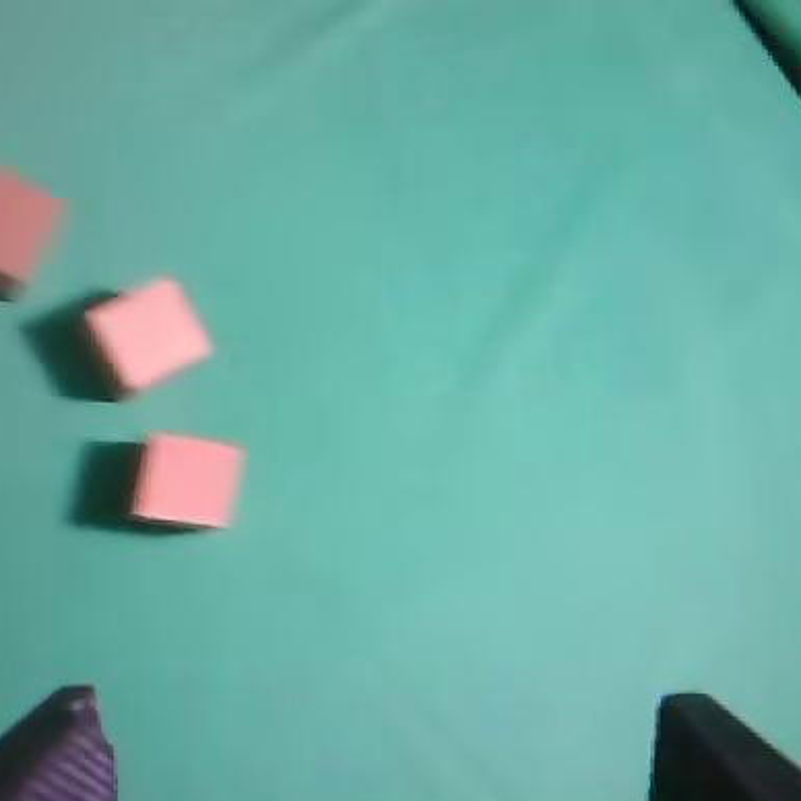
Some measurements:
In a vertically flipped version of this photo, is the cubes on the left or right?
left
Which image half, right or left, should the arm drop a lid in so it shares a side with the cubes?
left
